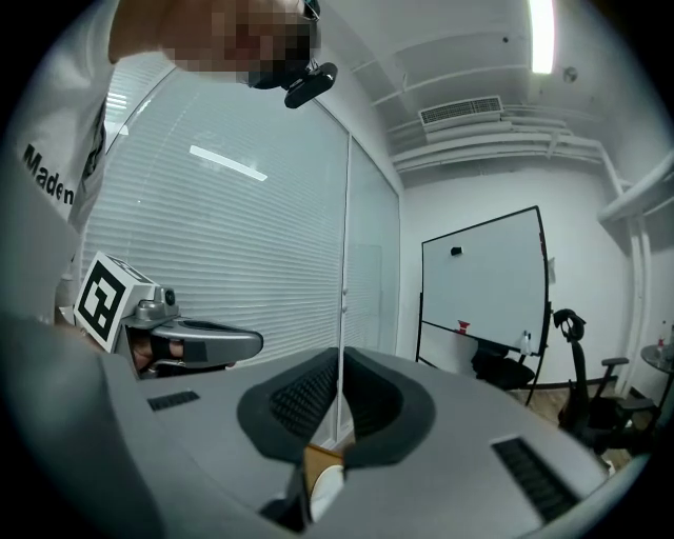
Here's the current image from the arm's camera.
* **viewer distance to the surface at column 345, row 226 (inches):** 37.2
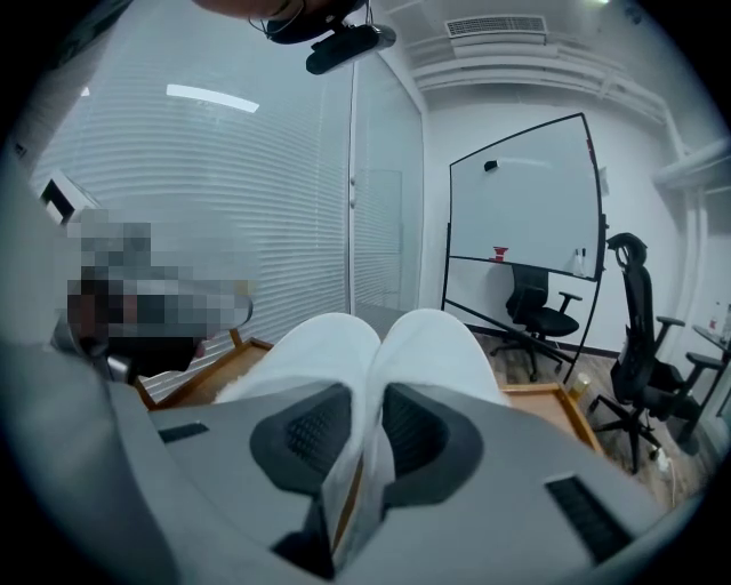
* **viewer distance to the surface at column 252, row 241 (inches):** 16.8
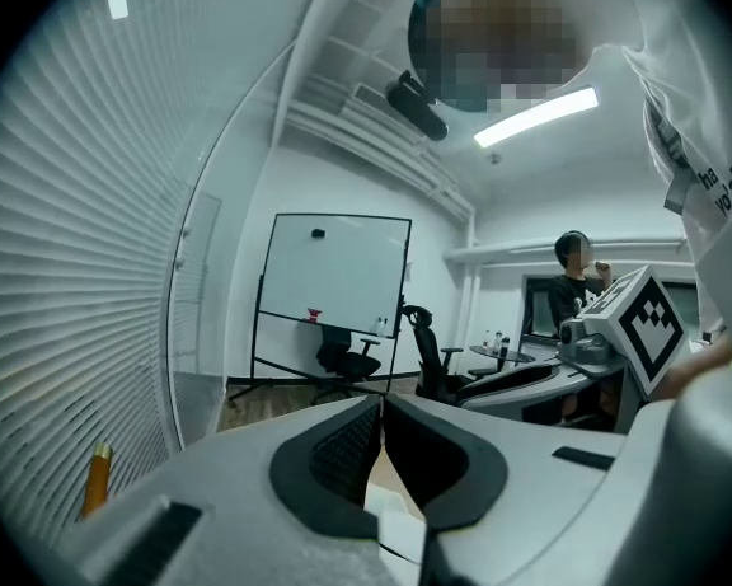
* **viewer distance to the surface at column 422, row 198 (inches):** 109.3
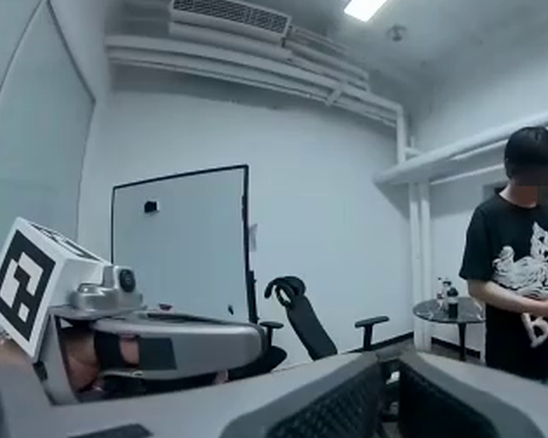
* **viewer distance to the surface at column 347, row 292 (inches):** 104.2
